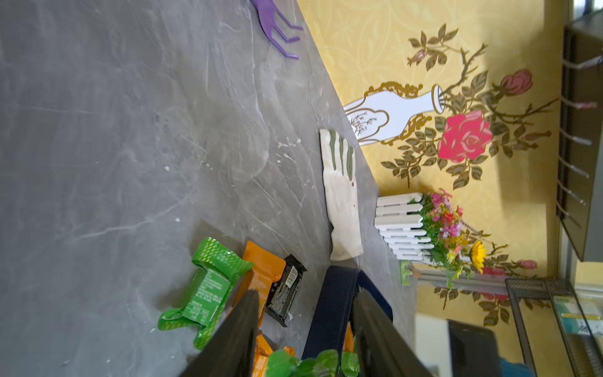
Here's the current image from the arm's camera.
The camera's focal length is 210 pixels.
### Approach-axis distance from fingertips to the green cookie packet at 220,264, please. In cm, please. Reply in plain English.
In the gripper's forward direction, the gap from the tips to the green cookie packet at 220,264 measures 10.0 cm.

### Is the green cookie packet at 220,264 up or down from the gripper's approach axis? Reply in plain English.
For pointing at the green cookie packet at 220,264, the required vertical shift in the gripper's frame is down.

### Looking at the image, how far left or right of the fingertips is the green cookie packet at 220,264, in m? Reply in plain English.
The left/right displacement of the green cookie packet at 220,264 relative to the tool tip is 0.086 m left.

